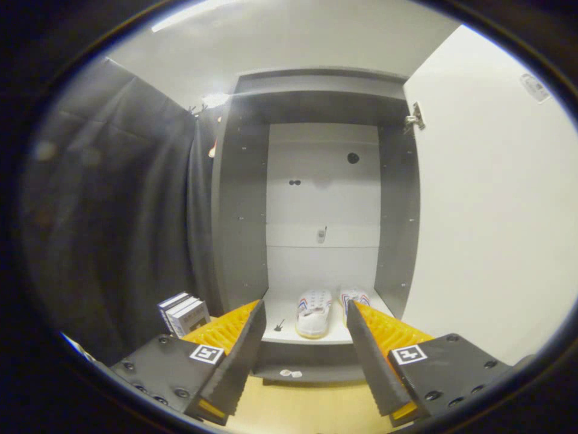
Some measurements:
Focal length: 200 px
- distance from camera to the spot at pixel (x=182, y=158) (millimetres): 772
- distance from camera to the spot at pixel (x=250, y=254) (millimetres): 466
- line length the spot at pixel (x=291, y=217) to the spot at pixel (x=205, y=185) (millimetres): 448
- the spot at pixel (x=338, y=306) z distance from camera (millimetres): 471
- the spot at pixel (x=182, y=158) / the spot at pixel (x=338, y=306) distance (millimetres): 902
